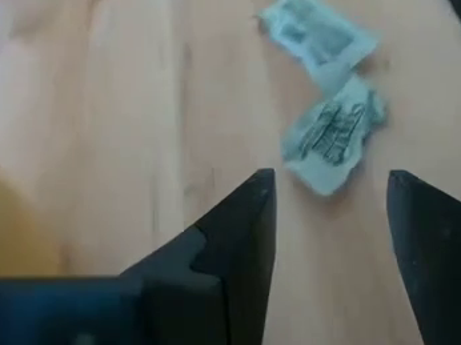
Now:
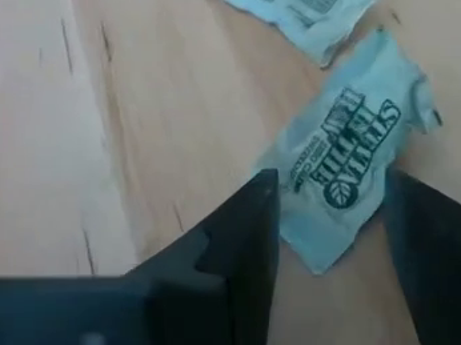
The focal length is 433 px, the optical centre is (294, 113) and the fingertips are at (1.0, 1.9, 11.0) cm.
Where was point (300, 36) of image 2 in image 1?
[315, 69]
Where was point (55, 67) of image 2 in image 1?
[152, 67]
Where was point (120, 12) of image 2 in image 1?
[200, 35]
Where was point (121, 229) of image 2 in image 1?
[177, 178]
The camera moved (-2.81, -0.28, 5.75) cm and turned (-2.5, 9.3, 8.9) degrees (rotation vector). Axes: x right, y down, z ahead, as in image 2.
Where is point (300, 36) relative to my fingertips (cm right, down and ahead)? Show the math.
Match in image 1: (315, 69)
Lens distortion: small
With the camera's turn undone = (315, 69) rotated by (2.5, -9.3, -8.9) degrees = (236, 52)
Parallax in x = 236 - 300 = -64 px
Pixels from centre = 236 - 294 = -58 px
Depth = (focal length * move right - pixels from centre * move ahead) / parallax = (433 * (-2.81) - (-58) * 5.75) / (-64) = (-1216.73 - (-333.5)) / (-64) = -883.23 / (-64) = 13.8 cm
Right of the camera = (x - centre x) * depth / focal length = (300 - 294) * 13.8 / 433 = 0.2 cm
Down from the camera = (y - centre y) * depth / focal length = (36 - 113) * 13.8 / 433 = -2.5 cm
Offset = (right, down, depth) - fingertips = (0.2, -2.5, 13.8) - (1.0, 1.9, 11.0) = (-0.8, -4.4, 2.8) cm
Between the fingers? no
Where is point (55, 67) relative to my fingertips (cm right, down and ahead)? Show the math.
Match in image 1: (152, 67)
Lens distortion: small
With the camera's turn undone = (152, 67) rotated by (2.5, -9.3, -8.9) degrees = (61, 74)
Parallax in y = 74 - 67 = 7 px, too small to triangulate
Depth ~ 13.8 cm
Right of the camera = (x - centre x) * depth / focal length = (55 - 294) * 13.8 / 433 = -7.6 cm
Down from the camera = (y - centre y) * depth / focal length = (67 - 113) * 13.8 / 433 = -1.5 cm
Offset = (right, down, depth) - fingertips = (-7.6, -1.5, 13.8) - (1.0, 1.9, 11.0) = (-8.6, -3.4, 2.8) cm
Between the fingers? no
